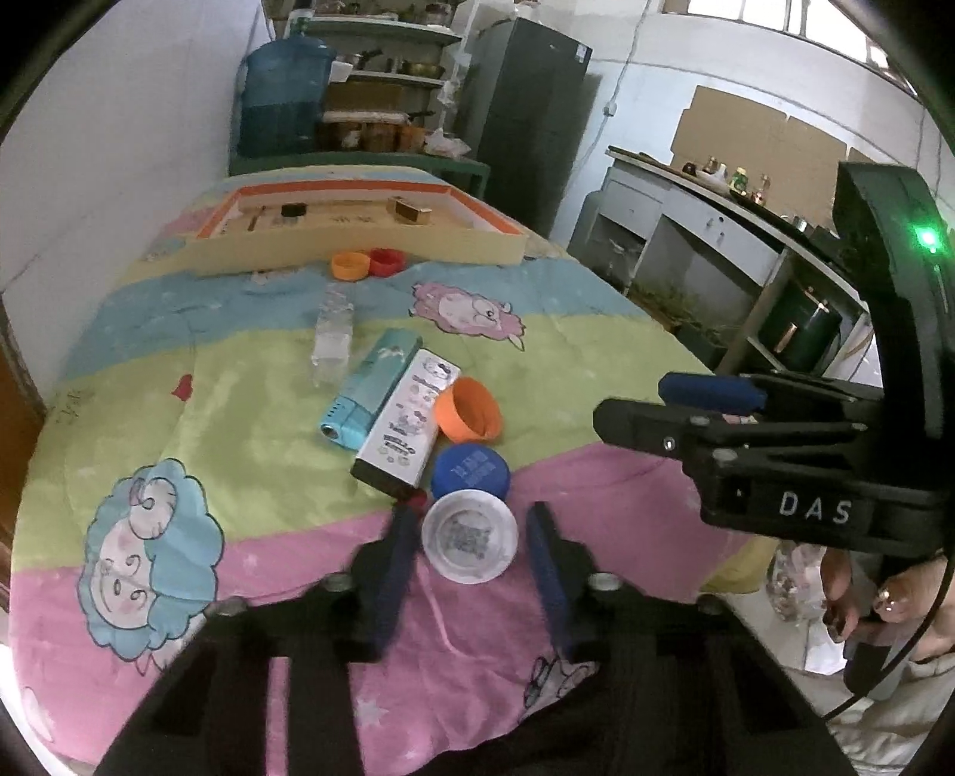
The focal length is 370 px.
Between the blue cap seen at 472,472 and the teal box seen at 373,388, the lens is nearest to the blue cap.
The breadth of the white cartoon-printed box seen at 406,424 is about 1.0 inches.
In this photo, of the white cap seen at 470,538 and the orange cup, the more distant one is the orange cup.
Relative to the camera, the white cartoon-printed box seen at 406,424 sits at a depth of 5.8 inches.
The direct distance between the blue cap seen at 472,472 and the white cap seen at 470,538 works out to 1.1 inches.
